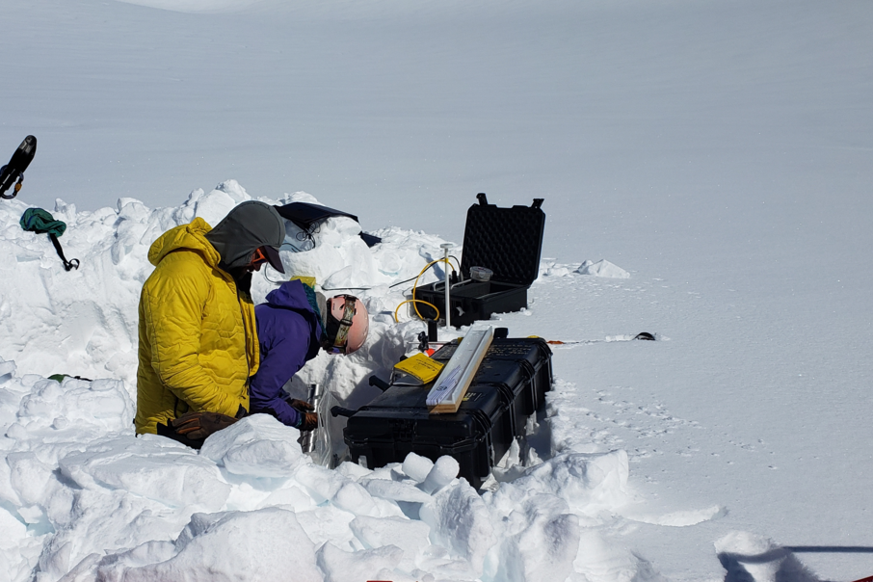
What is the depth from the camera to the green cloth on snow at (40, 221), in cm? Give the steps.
Edge pixels: (20, 218), (66, 228)
Actual size parallel to the image plane ≈ 30.2 cm
Size in the image = sqrt((66 - 20)^2 + (228 - 218)^2) = 47 px
Focal length ≈ 860 px
Depth = focal length * actual size / size in the image = 860 * 30.2 / 47 = 552.6 cm
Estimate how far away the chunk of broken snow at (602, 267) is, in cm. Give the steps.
Edge pixels: (575, 270), (629, 276)
Actual size parallel to the image plane ≈ 32.8 cm
Size in the image = sqrt((629 - 575)^2 + (276 - 270)^2) = 54 px
Depth = focal length * actual size / size in the image = 860 * 32.8 / 54 = 522.4 cm
